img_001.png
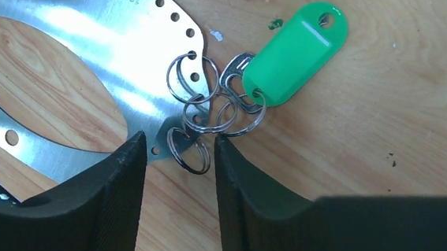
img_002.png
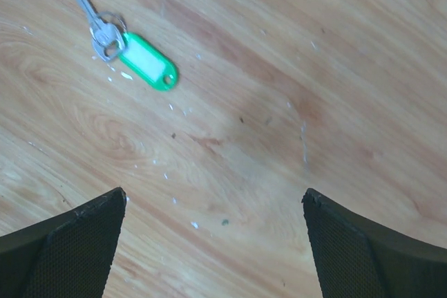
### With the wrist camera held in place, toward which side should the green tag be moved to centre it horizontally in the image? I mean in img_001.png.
left

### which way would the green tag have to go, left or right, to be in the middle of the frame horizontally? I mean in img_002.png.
right

